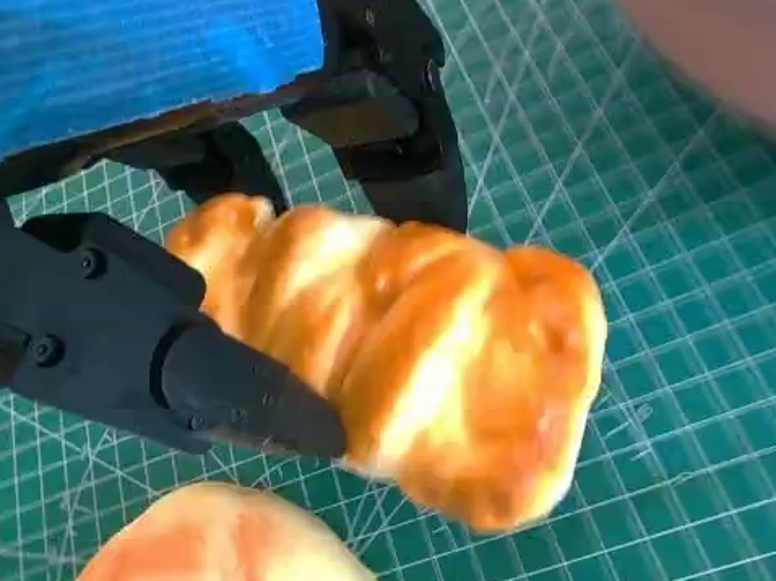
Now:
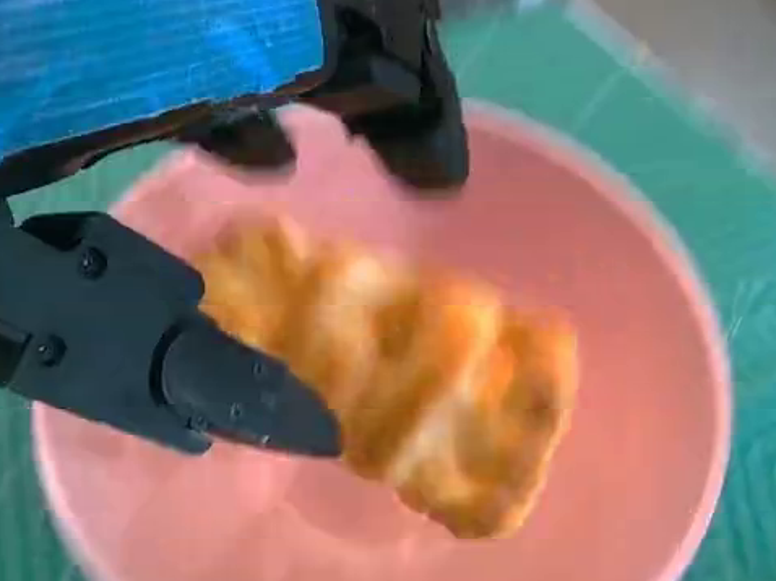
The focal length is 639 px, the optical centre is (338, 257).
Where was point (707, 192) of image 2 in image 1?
out of view
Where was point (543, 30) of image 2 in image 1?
out of view
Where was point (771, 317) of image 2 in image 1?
out of view
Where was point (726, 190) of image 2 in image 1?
out of view
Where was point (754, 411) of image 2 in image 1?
out of view
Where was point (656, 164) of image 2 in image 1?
out of view
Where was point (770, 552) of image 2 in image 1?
out of view
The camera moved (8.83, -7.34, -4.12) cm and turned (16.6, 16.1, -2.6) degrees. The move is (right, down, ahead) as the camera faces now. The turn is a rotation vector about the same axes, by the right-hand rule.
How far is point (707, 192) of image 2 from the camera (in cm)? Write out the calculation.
In image 1: out of view, so can't triangulate
Depth by eye ≈ 33.9 cm
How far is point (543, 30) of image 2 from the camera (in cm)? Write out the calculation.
In image 1: out of view, so can't triangulate
Depth by eye ≈ 43.9 cm
